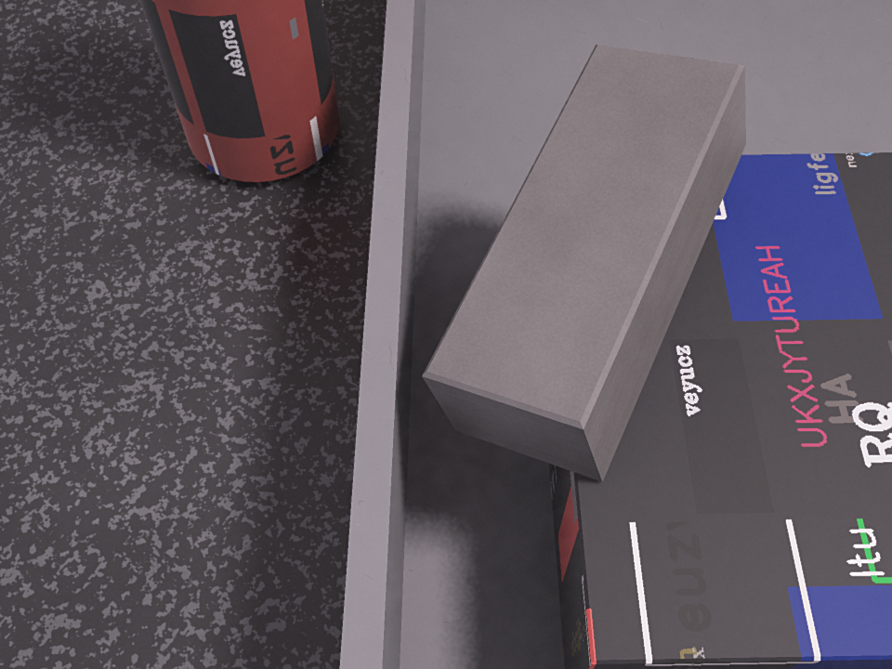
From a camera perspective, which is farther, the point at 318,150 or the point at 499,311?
the point at 318,150

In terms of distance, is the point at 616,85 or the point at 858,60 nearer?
the point at 616,85

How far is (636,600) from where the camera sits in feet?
0.81

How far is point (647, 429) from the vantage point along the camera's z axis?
0.892 feet

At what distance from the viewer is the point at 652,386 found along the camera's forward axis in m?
0.28

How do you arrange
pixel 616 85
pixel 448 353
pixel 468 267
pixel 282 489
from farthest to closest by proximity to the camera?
pixel 468 267 > pixel 282 489 > pixel 616 85 > pixel 448 353

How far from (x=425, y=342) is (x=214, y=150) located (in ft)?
0.38

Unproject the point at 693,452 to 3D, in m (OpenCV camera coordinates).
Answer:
(0.069, 0.033, 0.268)

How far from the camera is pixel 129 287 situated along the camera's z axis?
1.228 ft

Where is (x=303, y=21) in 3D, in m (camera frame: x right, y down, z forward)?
(-0.051, -0.112, 0.344)

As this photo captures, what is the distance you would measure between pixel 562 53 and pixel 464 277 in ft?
0.43

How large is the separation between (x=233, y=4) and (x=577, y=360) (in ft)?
0.57

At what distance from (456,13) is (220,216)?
154 millimetres

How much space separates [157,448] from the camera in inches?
13.30

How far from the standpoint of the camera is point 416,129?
37.6 centimetres

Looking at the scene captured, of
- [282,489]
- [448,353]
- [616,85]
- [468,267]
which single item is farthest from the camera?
[468,267]

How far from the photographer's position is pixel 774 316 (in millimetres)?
292

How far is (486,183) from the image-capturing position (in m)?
0.40

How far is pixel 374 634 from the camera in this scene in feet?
0.75

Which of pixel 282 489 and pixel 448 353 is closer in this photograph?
pixel 448 353

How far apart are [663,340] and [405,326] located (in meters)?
0.08

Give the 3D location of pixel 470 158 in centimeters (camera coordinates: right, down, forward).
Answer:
(1.0, -7.4, 40.4)

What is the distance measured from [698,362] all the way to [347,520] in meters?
0.13
